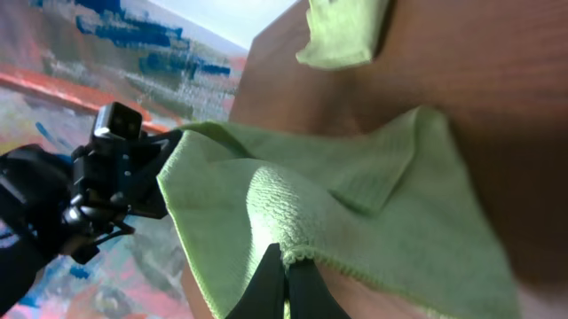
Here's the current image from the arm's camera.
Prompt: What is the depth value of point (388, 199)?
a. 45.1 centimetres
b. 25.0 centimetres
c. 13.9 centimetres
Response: b.

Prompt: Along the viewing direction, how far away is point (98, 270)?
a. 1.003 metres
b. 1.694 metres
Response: a.

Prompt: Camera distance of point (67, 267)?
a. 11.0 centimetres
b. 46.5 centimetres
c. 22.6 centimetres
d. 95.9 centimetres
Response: d.

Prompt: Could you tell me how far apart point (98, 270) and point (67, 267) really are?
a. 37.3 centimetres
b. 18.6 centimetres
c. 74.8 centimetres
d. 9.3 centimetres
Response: d.

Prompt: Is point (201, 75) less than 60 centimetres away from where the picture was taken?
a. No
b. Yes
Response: a.

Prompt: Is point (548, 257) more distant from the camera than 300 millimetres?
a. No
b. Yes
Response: a.

